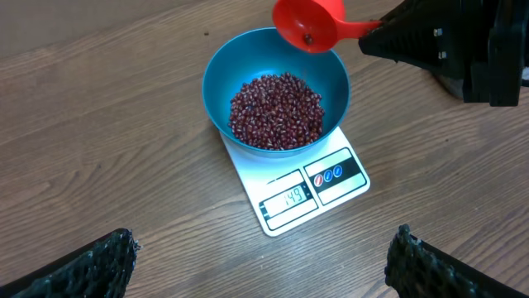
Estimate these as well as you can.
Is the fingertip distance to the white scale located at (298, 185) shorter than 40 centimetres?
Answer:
yes
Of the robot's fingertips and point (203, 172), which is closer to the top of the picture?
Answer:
point (203, 172)
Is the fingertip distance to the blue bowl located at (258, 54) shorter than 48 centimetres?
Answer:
yes
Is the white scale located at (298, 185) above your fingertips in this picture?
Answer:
yes
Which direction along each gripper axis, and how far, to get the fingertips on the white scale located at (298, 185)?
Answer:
right by 4.2 centimetres, then down by 12.1 centimetres, then forward by 21.8 centimetres
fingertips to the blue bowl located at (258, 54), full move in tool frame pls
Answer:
left by 1.0 centimetres, then up by 2.9 centimetres, then forward by 30.7 centimetres
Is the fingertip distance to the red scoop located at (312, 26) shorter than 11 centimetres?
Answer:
no
